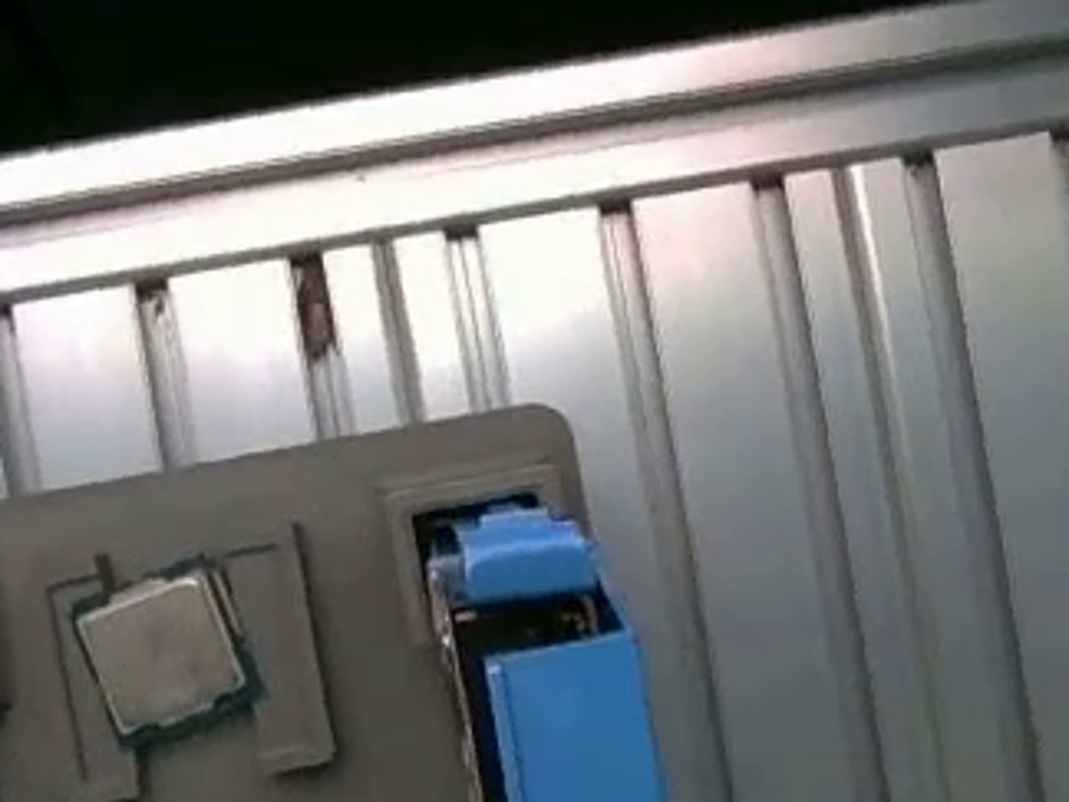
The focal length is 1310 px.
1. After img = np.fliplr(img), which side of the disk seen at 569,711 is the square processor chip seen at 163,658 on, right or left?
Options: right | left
right
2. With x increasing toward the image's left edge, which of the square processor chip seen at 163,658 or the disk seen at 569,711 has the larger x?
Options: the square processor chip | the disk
the square processor chip
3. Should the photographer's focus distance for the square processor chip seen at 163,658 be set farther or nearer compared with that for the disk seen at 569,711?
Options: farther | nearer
farther
